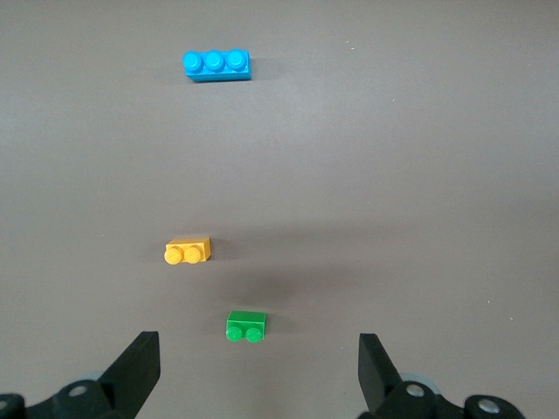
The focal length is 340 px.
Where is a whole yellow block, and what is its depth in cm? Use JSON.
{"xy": [181, 250], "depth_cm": 53.1}
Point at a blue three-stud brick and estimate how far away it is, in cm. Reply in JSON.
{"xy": [212, 65], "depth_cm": 48.9}
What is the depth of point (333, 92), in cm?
53.3
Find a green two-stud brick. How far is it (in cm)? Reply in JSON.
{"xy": [247, 325], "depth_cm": 56.3}
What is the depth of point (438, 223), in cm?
56.4
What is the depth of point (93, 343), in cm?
61.1
